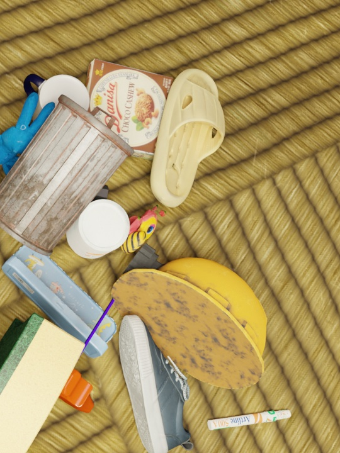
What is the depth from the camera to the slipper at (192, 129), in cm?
96.1
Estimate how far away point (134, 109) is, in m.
0.964
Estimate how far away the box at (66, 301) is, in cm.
91.1
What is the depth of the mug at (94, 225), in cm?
91.2
